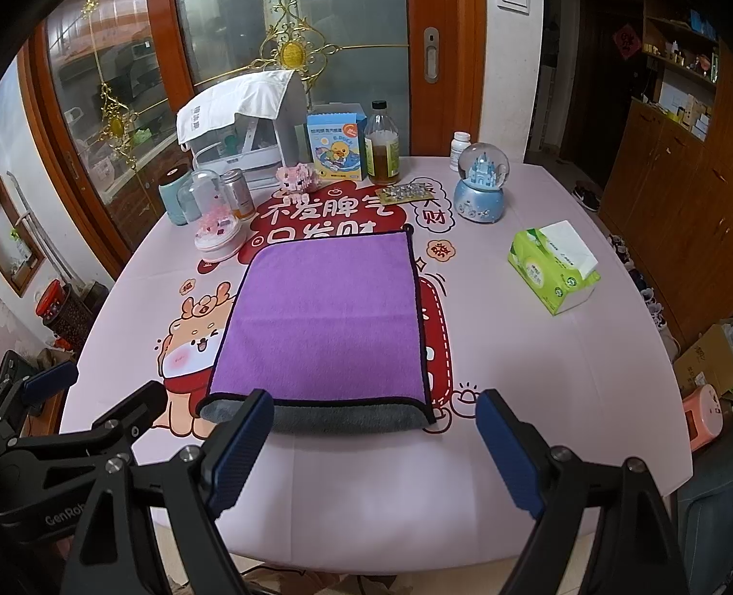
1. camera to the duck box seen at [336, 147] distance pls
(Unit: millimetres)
Somewhere near 618 millimetres.
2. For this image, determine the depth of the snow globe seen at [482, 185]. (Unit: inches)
The camera is 19.4 inches from the snow globe seen at [482, 185].
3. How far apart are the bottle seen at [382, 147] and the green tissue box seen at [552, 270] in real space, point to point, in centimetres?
42.1 centimetres
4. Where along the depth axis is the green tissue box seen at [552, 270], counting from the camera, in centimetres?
36.7 centimetres or so.
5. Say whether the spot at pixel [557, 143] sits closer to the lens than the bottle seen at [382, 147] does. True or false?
False.
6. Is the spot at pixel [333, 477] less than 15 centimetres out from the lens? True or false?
False.
